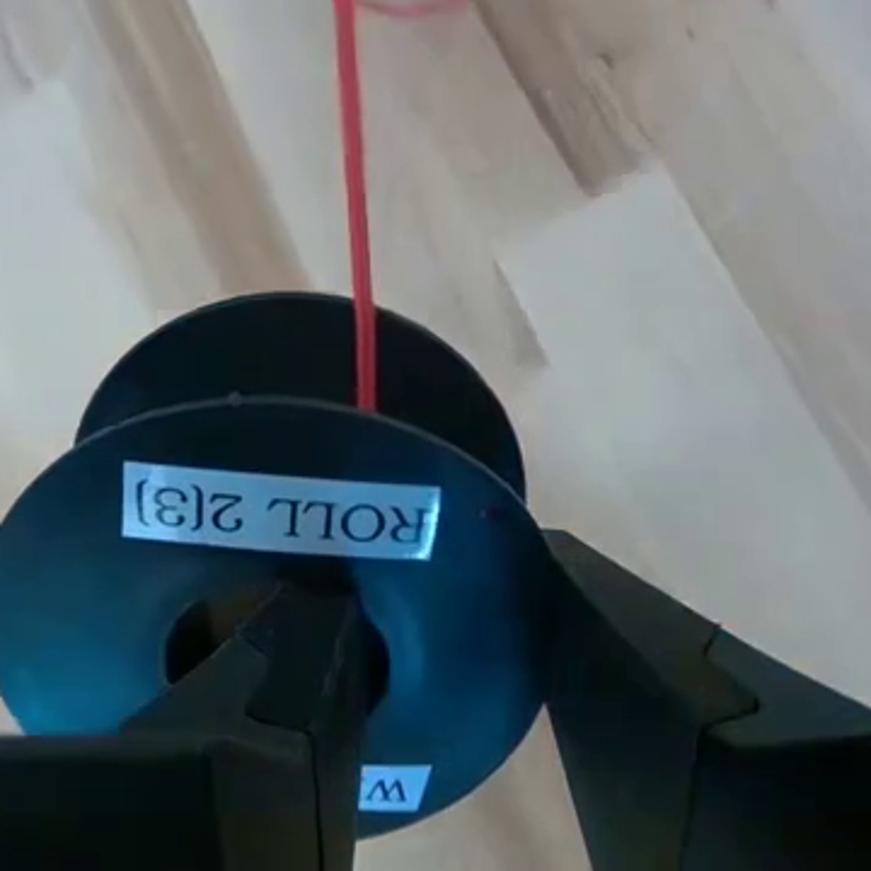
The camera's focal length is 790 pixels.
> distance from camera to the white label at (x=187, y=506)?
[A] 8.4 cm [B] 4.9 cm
A
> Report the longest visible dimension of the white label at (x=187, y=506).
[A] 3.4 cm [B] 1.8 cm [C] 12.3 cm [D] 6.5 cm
A
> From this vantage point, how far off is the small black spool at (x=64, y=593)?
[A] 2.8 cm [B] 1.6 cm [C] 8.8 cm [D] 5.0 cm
C
